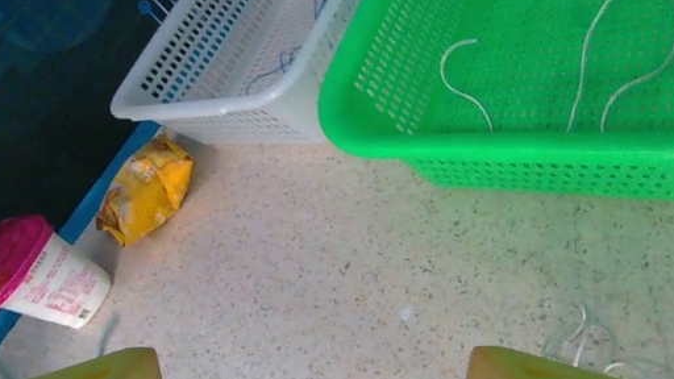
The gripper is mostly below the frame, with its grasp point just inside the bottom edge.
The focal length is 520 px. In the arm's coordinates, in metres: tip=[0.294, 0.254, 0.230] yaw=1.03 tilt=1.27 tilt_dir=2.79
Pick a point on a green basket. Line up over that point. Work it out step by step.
Green basket: pixel (515, 144)
Going straight down, the gripper lands: below the picture
Error right in the picture: about 0.045 m
Error up in the picture: about 0.139 m
Picture right, in the arm's axes = (cos(yaw), sin(yaw)) = (cos(1.03), sin(1.03)) = (0.515, 0.857)
Picture up, in the arm's axes = (-sin(yaw), cos(yaw)) = (-0.857, 0.515)
Move = error right * picture right + error up * picture up = 0.045 * (0.515, 0.857) + 0.139 * (-0.857, 0.515) = (-0.096, 0.110) m
Goal = tip + move = (0.294, 0.254) + (-0.096, 0.110) = (0.198, 0.364) m
Length of the move = sqrt((-0.096)^2 + 0.110^2) = 0.146 m
Already lined up (within 0.02 m)? 0.146 >= 0.02, so no
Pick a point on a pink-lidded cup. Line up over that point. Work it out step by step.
Pink-lidded cup: pixel (28, 270)
Going straight down, the gripper lands: below the picture
Error right in the picture: about -0.364 m
Error up in the picture: about 0.218 m
Picture right, in the arm's axes = (cos(yaw), sin(yaw)) = (cos(1.03), sin(1.03)) = (0.515, 0.857)
Picture up, in the arm's axes = (-sin(yaw), cos(yaw)) = (-0.857, 0.515)
Move = error right * picture right + error up * picture up = -0.364 * (0.515, 0.857) + 0.218 * (-0.857, 0.515) = (-0.374, -0.200) m
Goal = tip + move = (0.294, 0.254) + (-0.374, -0.200) = (-0.080, 0.054) m
Length of the move = sqrt((-0.374)^2 + (-0.200)^2) = 0.424 m
Already lined up (within 0.02 m)? 0.424 >= 0.02, so no
